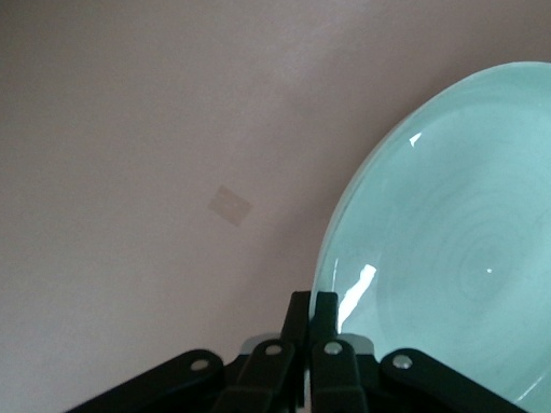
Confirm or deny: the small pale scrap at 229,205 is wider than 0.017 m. yes
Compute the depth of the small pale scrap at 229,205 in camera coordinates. about 0.327 m
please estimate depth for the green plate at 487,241 about 0.169 m
